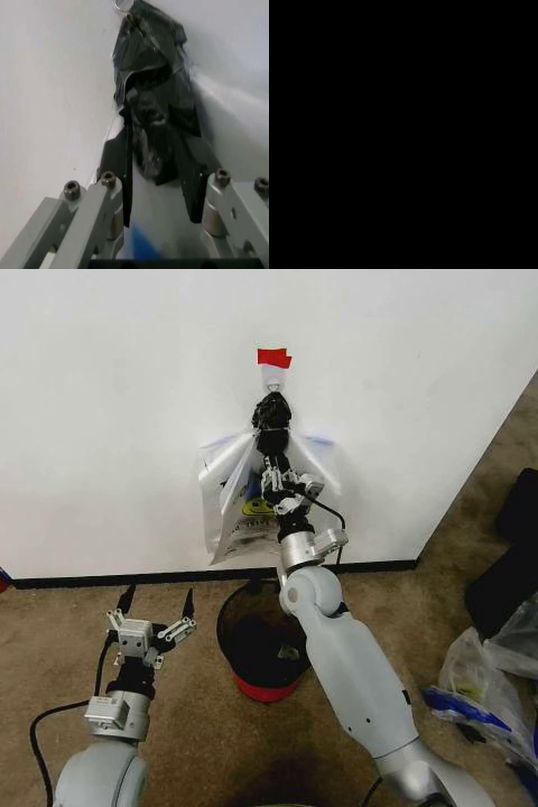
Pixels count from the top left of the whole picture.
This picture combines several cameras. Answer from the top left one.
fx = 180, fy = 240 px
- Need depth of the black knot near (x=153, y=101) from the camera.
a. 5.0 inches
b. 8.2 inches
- a
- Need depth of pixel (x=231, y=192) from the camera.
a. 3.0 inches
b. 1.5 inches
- a
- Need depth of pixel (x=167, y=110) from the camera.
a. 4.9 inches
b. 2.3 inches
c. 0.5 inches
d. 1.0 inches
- a
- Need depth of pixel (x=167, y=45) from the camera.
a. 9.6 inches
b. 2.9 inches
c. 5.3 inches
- c
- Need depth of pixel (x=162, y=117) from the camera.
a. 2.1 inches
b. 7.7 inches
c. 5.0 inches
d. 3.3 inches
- c
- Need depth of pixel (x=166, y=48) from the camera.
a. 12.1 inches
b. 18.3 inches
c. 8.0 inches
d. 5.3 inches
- d
